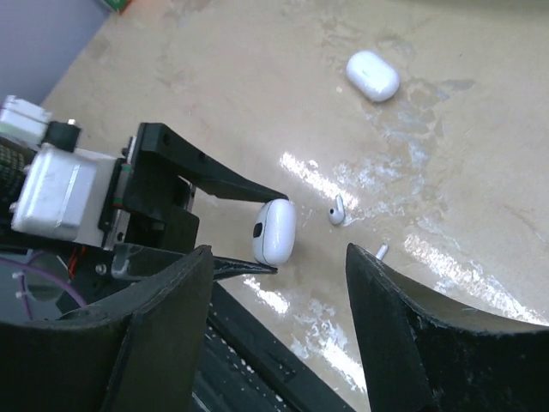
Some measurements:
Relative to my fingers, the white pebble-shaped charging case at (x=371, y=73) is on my right.
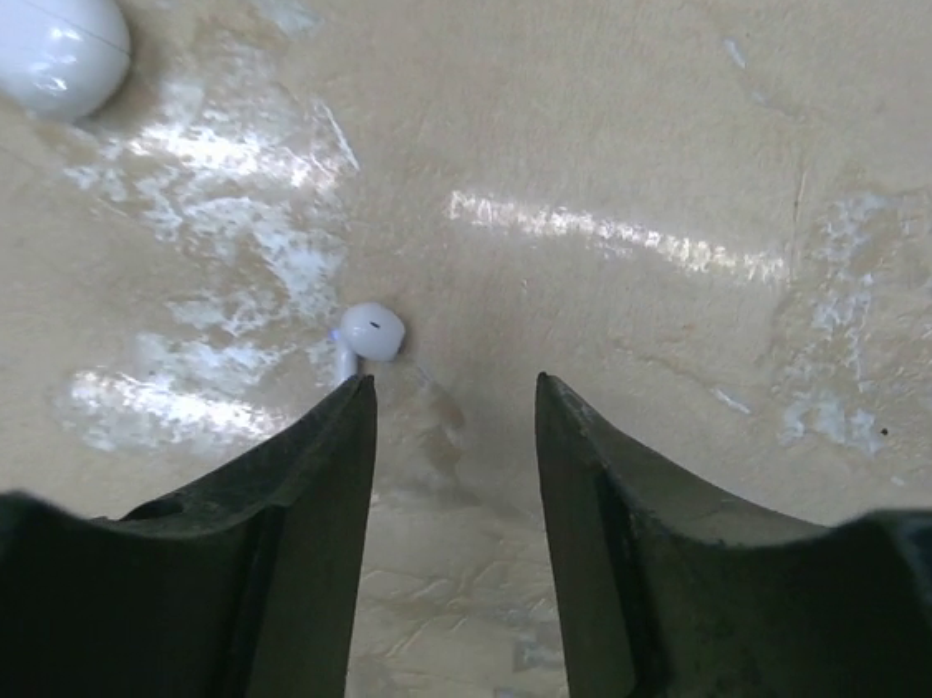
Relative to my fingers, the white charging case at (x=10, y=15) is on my left.
